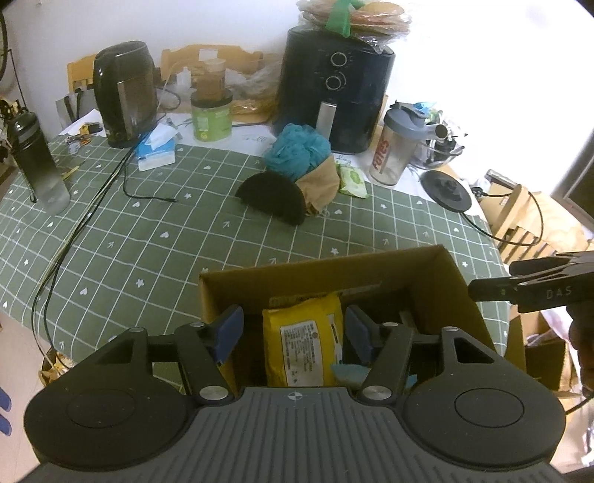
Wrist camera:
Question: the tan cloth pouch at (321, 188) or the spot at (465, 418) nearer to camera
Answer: The spot at (465, 418).

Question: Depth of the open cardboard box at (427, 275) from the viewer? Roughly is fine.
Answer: 12 inches.

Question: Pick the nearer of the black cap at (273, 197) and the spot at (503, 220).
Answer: The black cap at (273, 197).

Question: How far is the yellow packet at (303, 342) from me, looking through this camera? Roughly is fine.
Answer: 9 inches.

